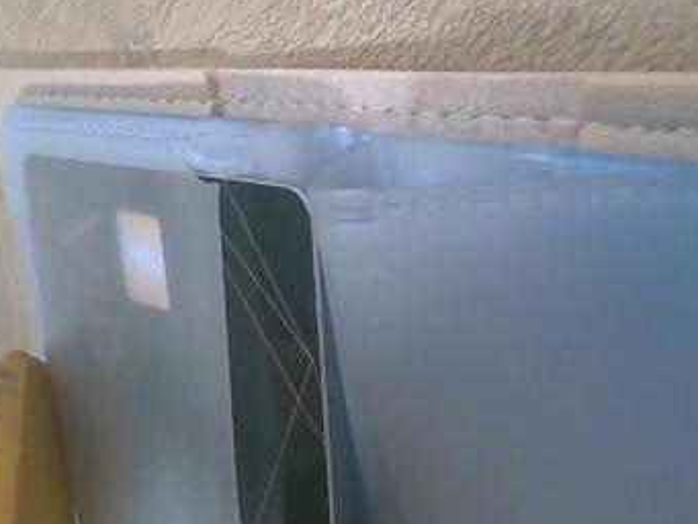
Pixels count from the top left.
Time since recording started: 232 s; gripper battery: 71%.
Along the viewing direction, how far away is the point at column 357, row 44? 0.075 meters
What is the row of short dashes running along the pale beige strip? Stitching
Please estimate how far the point at column 156, row 318 lies from the black card located at column 281, row 420. 0.022 meters
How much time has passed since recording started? 232 s
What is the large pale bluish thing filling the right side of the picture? A translucent plastic sleeve
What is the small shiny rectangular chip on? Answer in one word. Card
